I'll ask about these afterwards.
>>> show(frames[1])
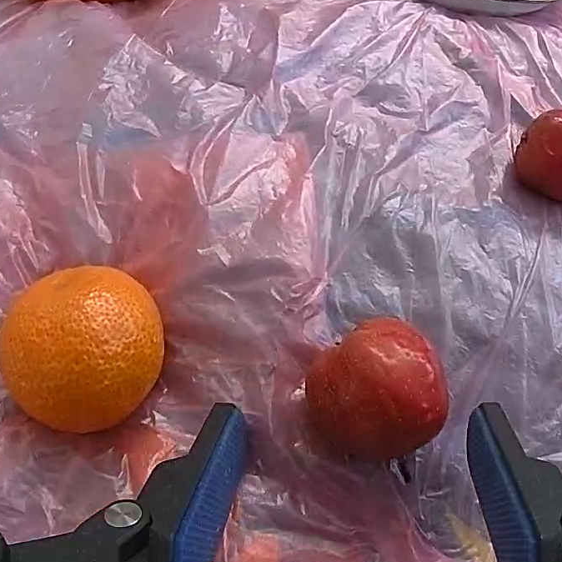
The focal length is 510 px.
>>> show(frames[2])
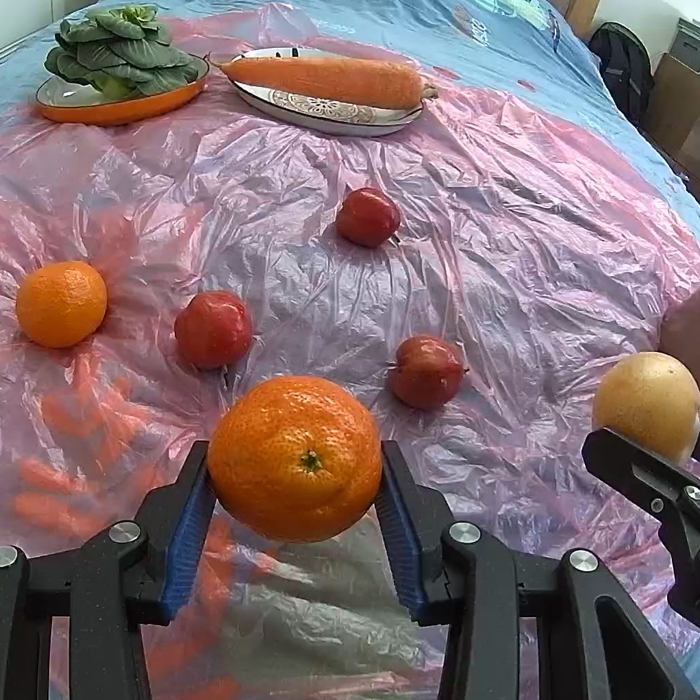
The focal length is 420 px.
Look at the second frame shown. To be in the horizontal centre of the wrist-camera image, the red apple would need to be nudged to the right.
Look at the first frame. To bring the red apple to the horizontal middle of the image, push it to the left.
